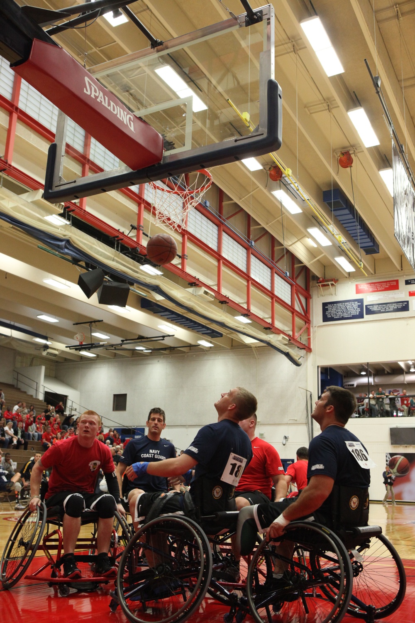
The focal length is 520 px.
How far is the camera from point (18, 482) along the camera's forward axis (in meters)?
12.4

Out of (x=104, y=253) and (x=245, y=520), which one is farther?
(x=104, y=253)

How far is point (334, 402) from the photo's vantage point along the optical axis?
11.0 ft

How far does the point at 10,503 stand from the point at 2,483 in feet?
4.75

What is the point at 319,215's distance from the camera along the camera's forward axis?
42.6ft

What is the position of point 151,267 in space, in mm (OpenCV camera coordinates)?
(-1299, -1012, 11930)

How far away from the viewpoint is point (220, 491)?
10.6ft

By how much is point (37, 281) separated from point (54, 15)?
1011 cm

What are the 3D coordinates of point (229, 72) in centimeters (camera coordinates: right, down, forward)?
(17, -179, 387)

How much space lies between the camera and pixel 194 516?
315 centimetres

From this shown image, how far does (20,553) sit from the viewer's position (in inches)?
182

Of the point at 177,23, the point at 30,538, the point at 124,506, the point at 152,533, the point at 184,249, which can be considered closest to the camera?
the point at 152,533

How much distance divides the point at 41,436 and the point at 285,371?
919 cm

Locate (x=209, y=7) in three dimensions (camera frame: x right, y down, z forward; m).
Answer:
(0.03, -4.99, 8.47)

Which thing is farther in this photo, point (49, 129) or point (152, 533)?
point (49, 129)

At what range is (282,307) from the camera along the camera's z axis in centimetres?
1798

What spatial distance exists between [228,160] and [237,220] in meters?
13.0

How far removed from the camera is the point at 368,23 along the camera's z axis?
28.2 feet

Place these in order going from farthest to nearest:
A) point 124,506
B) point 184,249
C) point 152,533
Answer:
point 184,249
point 124,506
point 152,533

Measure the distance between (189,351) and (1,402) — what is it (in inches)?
320

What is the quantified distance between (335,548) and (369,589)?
1800 mm

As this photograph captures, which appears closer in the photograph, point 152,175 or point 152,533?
point 152,533

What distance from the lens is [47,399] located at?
23.3 metres
